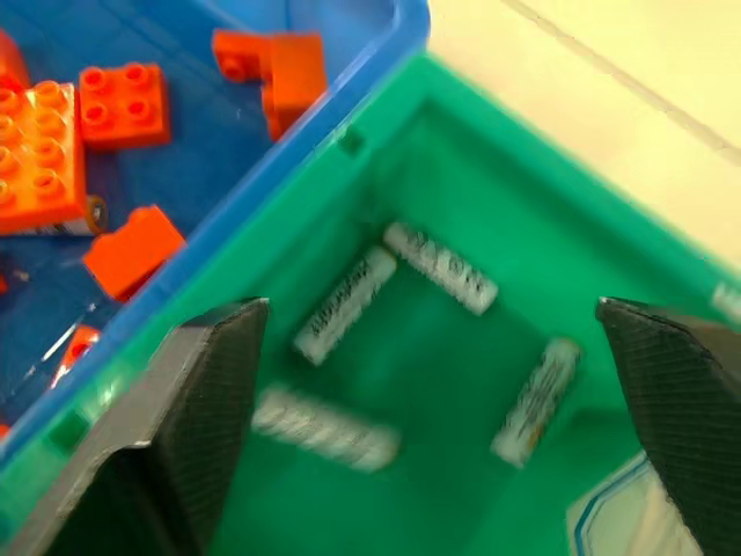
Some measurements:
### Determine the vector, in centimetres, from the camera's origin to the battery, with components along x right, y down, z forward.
(2.7, -0.7, 18.1)

